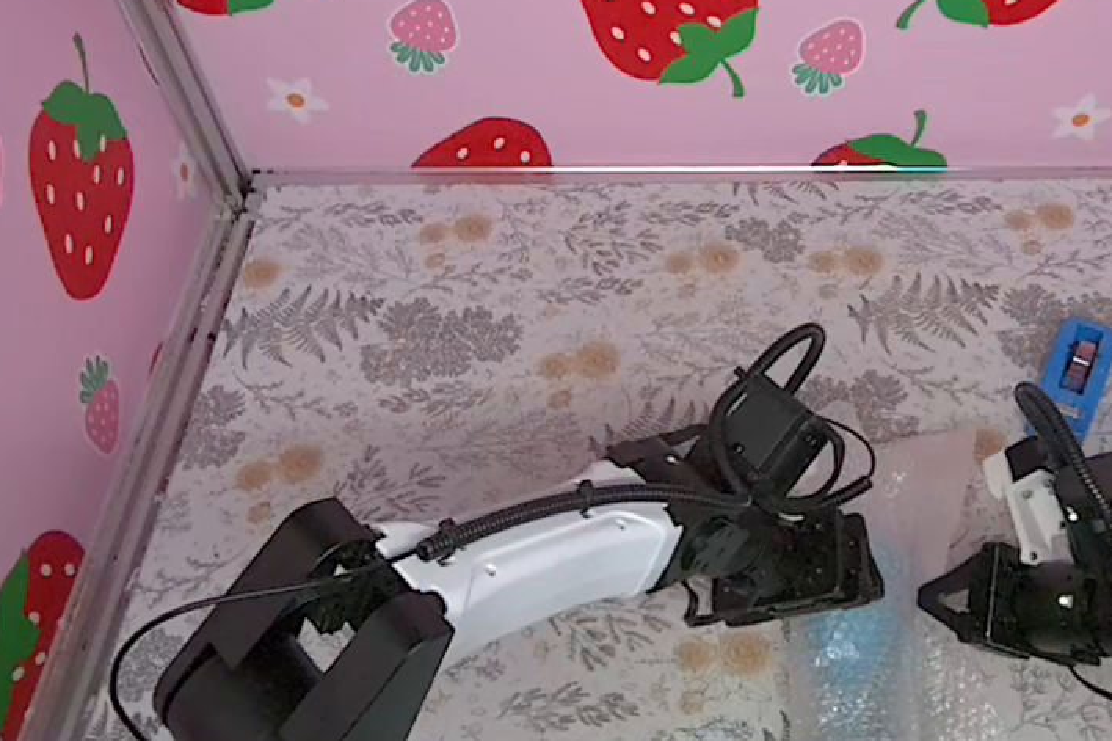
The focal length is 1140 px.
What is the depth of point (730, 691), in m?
0.89
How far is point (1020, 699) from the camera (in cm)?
88.2
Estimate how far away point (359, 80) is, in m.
1.18
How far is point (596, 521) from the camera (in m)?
0.59
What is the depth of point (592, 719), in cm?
87.6
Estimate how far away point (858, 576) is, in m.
0.79
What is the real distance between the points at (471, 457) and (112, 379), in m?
0.34
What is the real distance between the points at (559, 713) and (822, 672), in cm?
21.3
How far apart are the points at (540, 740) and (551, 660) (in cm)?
6.2
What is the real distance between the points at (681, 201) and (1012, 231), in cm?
35.0
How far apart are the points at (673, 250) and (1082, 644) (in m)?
0.60
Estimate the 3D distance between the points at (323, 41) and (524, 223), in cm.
26.6
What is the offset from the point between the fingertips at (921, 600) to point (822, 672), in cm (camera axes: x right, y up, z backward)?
-7.5, -4.5, 2.5
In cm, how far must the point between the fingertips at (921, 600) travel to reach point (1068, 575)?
13.8
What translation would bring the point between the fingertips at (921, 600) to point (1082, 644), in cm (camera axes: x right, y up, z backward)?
7.8, 0.7, 12.6
